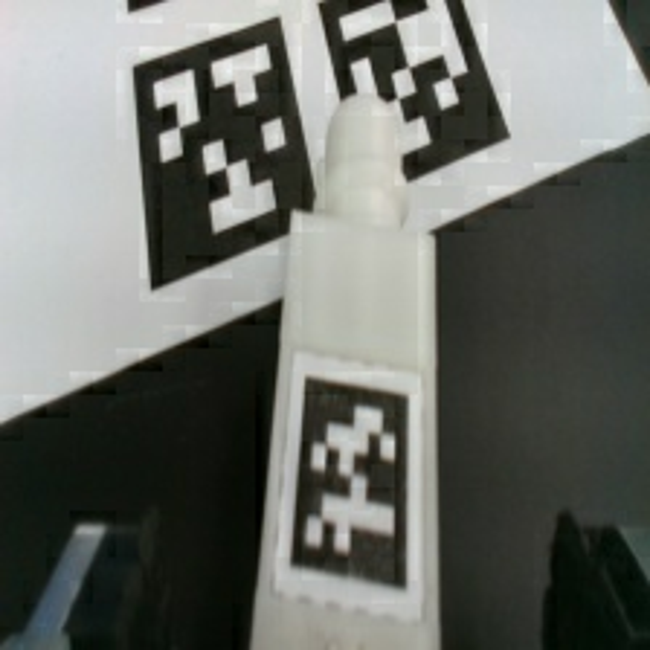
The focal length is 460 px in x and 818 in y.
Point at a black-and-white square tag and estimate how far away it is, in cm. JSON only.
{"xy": [224, 158], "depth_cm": 13.7}
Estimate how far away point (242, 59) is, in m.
0.148
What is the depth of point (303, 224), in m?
0.093
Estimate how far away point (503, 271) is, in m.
0.129
